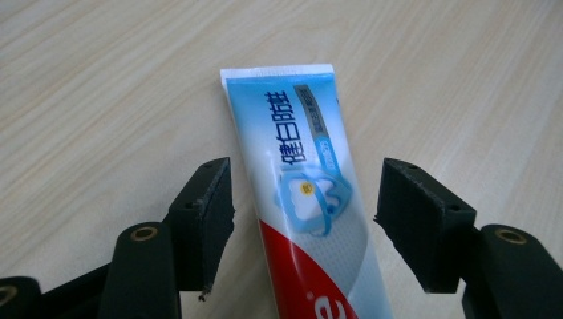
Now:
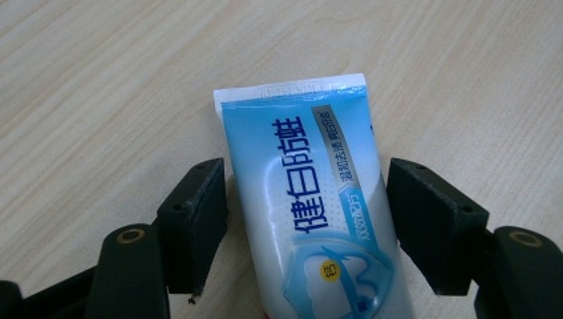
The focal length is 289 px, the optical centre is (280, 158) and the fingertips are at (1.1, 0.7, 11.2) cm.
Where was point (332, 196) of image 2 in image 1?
[309, 141]
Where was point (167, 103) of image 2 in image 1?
[176, 82]
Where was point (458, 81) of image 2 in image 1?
[396, 73]
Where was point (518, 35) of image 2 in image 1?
[437, 43]
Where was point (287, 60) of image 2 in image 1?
[270, 54]
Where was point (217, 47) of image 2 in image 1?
[215, 42]
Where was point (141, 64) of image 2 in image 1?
[154, 53]
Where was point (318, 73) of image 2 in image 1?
[296, 63]
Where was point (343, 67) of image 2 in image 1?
[312, 60]
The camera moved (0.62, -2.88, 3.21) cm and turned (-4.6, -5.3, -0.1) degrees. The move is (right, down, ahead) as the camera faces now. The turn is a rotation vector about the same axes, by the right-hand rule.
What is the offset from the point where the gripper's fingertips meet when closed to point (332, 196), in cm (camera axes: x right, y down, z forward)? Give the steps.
In image 1: (309, 141)
Lens distortion: small
Corrected for the turn = (309, 141) rotated by (4.6, 5.3, 0.1) degrees = (337, 117)
Disparity in y = 117 − 196 = -79 px
Pixels from centre = 117 − 158 = -41 px
Depth = (focal length × move down − pixels from centre × move ahead) / disparity = (289 × (-2.88) − (-41) × 3.21) / (-79) = (-832.32 − (-131.61)) / (-79) = -700.71 / (-79) = 8.9 cm
Right of the camera = (x − centre x) × depth / focal length = (332 − 280) × 8.9 / 289 = 1.6 cm
Down from the camera = (y − centre y) × depth / focal length = (196 − 158) × 8.9 / 289 = 1.2 cm
Offset = (right, down, depth) − fingertips = (1.6, 1.2, 8.9) − (1.1, 0.7, 11.2) = (0.5, 0.5, -2.3) cm
Would the fingertips close on that exact spot? yes
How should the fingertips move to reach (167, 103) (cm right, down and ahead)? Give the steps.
In image 1: (176, 82)
Lens distortion: small
Corrected for the turn = (176, 82) rotated by (4.6, 5.3, 0.1) degrees = (203, 59)
Disparity in y = 59 − 103 = -44 px
Pixels from centre = 59 − 158 = -99 px
Depth = (focal length × move down − pixels from centre × move ahead) / disparity = (289 × (-2.88) − (-99) × 3.21) / (-44) = (-832.32 − (-317.79)) / (-44) = -514.53 / (-44) = 11.7 cm
Right of the camera = (x − centre x) × depth / focal length = (167 − 280) × 11.7 / 289 = -4.6 cm
Down from the camera = (y − centre y) × depth / focal length = (103 − 158) × 11.7 / 289 = -2.2 cm
Offset = (right, down, depth) − fingertips = (-4.6, -2.2, 11.7) − (1.1, 0.7, 11.2) = (-5.7, -2.9, 0.5) cm
Would the fingertips close on that exact spot? no
